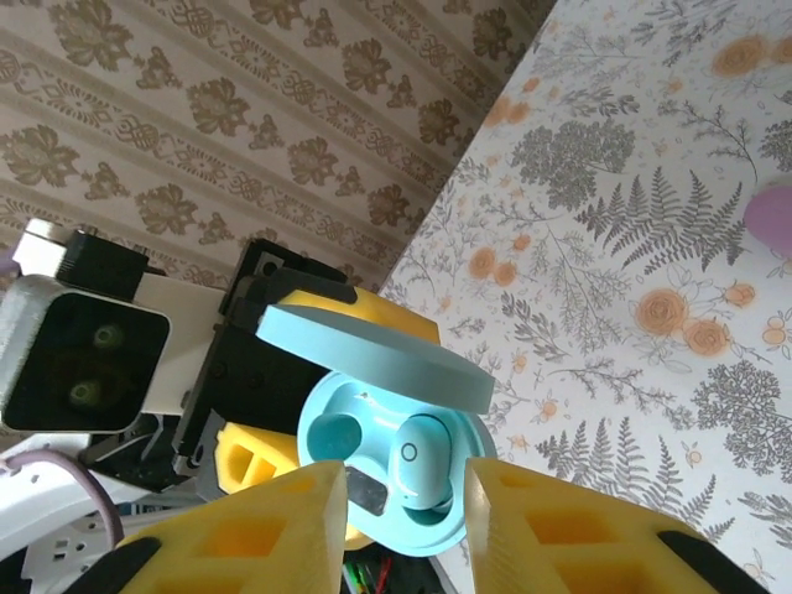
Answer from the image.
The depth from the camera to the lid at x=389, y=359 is 9 cm.
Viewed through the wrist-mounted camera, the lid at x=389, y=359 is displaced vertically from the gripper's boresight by 2 cm up.
